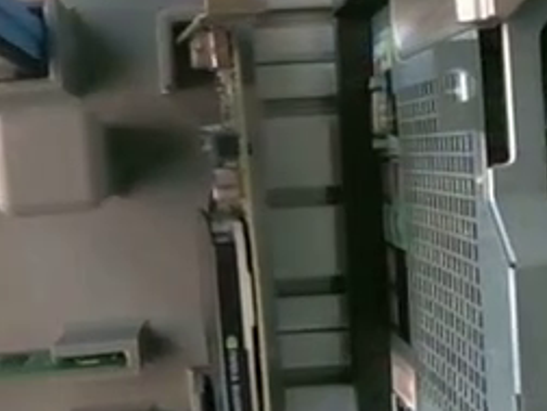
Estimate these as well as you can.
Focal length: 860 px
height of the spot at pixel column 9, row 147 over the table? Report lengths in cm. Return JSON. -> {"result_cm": 14.5}
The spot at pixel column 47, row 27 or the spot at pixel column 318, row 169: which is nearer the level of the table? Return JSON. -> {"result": "spot at pixel column 318, row 169"}
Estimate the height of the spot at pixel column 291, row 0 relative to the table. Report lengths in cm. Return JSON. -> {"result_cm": 0.0}
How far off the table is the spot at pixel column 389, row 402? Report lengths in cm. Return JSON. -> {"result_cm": 1.6}
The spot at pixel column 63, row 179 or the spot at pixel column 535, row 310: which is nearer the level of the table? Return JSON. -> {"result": "spot at pixel column 63, row 179"}
